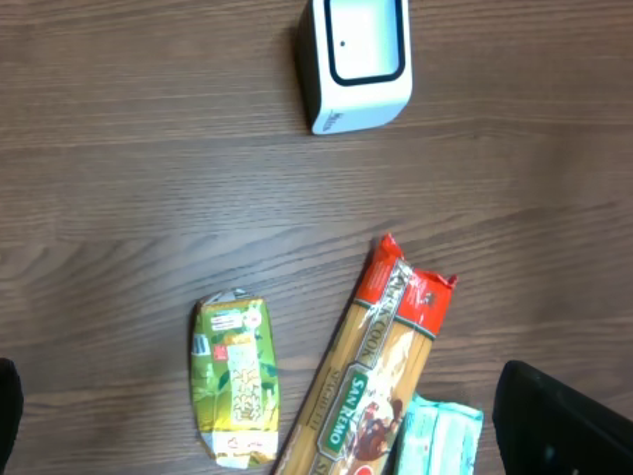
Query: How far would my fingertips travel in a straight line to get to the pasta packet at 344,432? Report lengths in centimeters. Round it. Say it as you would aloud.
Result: Thirty-two centimetres.
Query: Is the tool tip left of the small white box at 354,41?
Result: Yes.
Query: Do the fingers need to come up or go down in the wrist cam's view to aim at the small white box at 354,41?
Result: Up.
